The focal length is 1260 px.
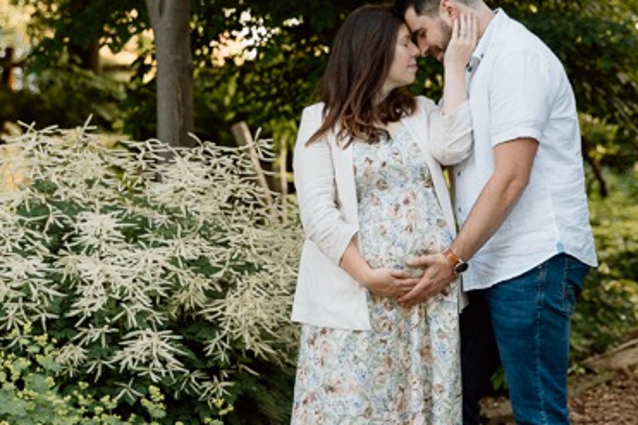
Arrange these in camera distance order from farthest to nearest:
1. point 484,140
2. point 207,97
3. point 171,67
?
point 207,97 → point 171,67 → point 484,140

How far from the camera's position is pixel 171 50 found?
226 inches

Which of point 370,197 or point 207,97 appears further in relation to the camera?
point 207,97

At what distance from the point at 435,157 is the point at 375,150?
7.2 inches

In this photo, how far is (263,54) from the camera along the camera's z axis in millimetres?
6928

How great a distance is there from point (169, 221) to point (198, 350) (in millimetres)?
499

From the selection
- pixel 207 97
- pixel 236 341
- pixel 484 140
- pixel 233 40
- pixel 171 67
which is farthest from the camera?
pixel 207 97

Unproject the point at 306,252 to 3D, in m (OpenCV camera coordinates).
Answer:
(-0.04, 0.12, 3.84)

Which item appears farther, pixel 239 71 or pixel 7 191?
pixel 239 71

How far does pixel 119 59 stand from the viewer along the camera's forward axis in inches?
818

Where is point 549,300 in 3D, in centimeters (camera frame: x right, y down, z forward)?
(68, 26, 369)

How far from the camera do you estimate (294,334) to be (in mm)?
4705

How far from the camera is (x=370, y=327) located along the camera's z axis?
12.2 ft

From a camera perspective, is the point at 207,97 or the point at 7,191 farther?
the point at 207,97

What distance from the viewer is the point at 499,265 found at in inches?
147

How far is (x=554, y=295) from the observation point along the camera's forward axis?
12.1ft

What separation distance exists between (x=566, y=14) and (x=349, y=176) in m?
3.24

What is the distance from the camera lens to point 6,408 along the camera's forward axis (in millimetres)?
3704

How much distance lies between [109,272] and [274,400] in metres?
0.81

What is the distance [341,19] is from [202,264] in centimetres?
213

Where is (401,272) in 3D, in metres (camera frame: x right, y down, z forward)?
(0.24, 0.17, 3.66)

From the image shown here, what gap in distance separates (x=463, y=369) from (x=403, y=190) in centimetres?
64

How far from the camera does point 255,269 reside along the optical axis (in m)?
4.64
